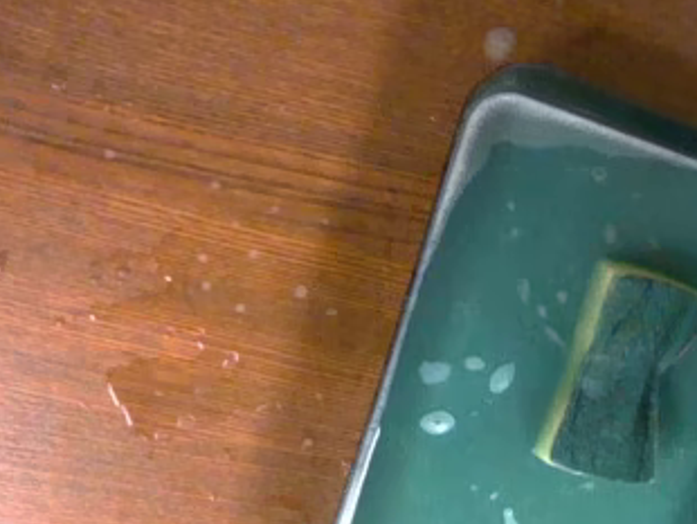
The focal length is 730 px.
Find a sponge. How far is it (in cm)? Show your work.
Location: (641, 313)
Edge pixels: (587, 474), (659, 275)
Apparent size = sqrt((659 - 587)**2 + (474 - 275)**2) = 212 px
Physical size ~ 9.6 cm
Distance from the camera = focal length * physical size / apparent size = 730 * 9.6 / 212 = 33.1 cm
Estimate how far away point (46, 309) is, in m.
0.312
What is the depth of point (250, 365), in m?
0.326
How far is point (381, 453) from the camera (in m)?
0.333
